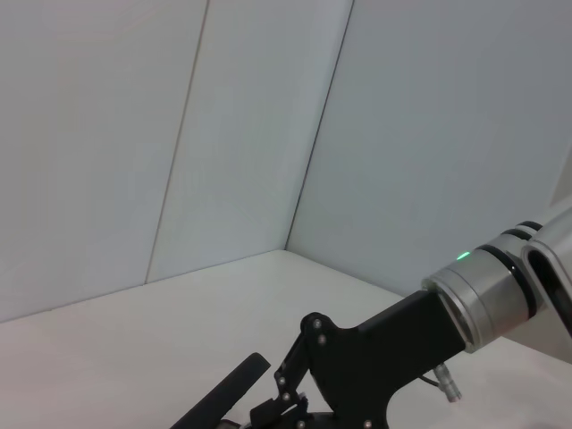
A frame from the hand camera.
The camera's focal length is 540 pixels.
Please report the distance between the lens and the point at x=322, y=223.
97.8 centimeters
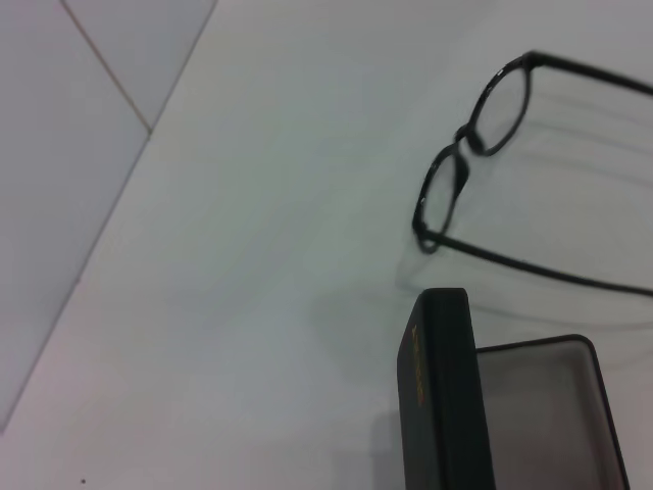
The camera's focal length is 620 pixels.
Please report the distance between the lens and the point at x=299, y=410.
32.7 centimeters
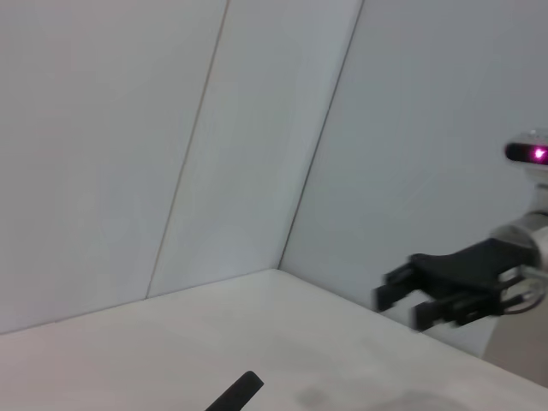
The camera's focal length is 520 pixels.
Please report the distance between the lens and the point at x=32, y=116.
45.0 centimeters
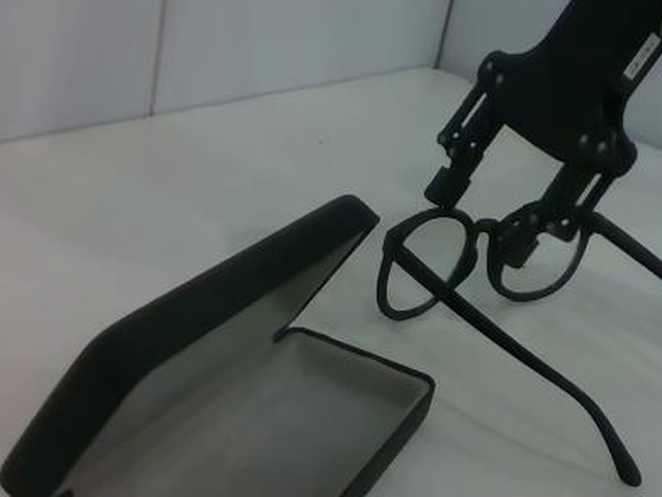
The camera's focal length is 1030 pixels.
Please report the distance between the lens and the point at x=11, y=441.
34.7 centimeters
